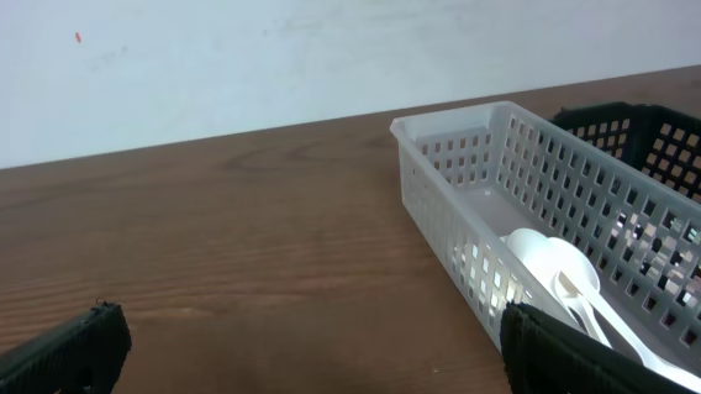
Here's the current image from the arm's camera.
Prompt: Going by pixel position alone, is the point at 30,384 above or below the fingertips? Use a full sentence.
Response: In the photo, the point at 30,384 is below the fingertips.

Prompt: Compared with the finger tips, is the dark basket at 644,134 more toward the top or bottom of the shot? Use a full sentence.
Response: The dark basket at 644,134 is nearer the top of the shot than the finger tips.

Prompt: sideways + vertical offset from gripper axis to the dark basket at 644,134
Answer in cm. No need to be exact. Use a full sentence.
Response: The alignment correction needed for the dark basket at 644,134 in the end effector's frame is 31 centimetres right and 5 centimetres down.

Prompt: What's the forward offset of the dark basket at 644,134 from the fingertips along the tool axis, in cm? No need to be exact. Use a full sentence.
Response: For the fingertips to be even with the dark basket at 644,134, the arm must advance 28 centimetres.

